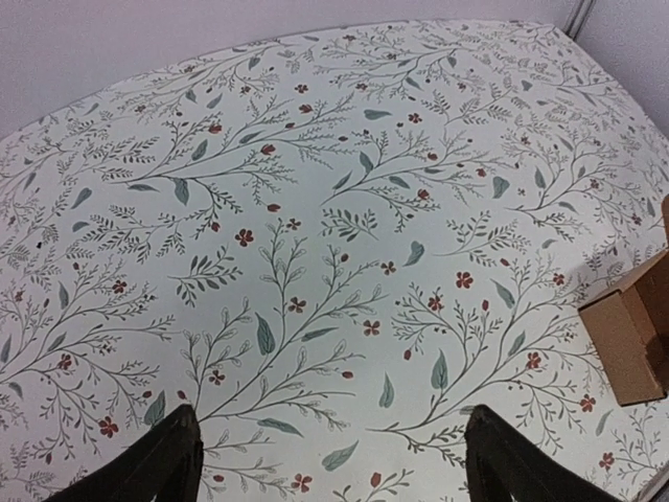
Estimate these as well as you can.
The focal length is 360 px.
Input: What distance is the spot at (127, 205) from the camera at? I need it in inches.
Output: Looks like 12.9 inches.
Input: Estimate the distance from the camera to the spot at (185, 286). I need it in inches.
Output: Its depth is about 11.4 inches.
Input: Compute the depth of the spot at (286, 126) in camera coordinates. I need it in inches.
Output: Around 14.9 inches.
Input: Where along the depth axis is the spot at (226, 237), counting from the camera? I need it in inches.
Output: Depth: 12.3 inches.
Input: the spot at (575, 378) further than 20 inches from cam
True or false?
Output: False
